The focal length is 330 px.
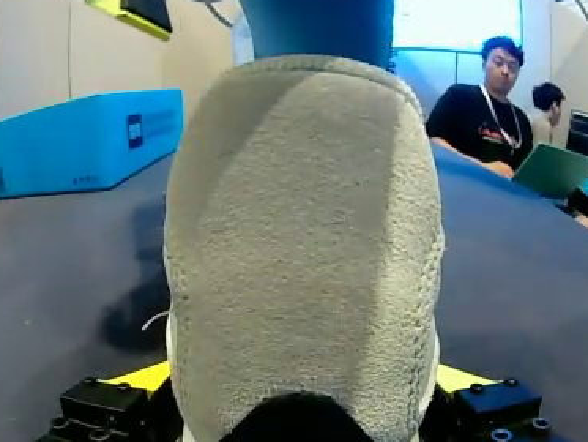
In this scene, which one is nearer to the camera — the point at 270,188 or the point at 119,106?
the point at 270,188

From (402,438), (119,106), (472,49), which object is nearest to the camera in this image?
(402,438)

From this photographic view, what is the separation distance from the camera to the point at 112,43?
2.070m

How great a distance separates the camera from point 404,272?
0.256 ft

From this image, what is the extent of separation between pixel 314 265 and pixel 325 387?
0.099 feet

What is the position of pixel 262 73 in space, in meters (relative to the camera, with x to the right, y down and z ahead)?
(-0.008, -0.038, 0.080)

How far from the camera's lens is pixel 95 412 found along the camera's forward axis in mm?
67

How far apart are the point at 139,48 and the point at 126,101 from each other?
7.779 feet

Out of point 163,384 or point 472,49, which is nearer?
point 163,384

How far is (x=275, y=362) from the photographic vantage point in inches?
2.94

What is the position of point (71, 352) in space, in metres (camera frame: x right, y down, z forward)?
(-0.123, 0.070, 0.143)

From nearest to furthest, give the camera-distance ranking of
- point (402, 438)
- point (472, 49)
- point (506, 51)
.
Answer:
1. point (402, 438)
2. point (506, 51)
3. point (472, 49)

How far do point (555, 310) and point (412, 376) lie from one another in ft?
0.574

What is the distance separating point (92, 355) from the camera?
0.144 metres

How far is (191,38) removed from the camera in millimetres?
2290

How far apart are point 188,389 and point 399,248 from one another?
0.066 metres

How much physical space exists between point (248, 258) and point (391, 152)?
0.043 meters

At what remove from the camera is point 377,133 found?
0.258 ft

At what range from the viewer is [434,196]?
0.084 meters

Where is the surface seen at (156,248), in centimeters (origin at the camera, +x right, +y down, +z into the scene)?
(-11.5, 2.2, 26.4)

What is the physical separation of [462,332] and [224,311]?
0.479 feet

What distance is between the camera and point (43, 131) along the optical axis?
39.2cm
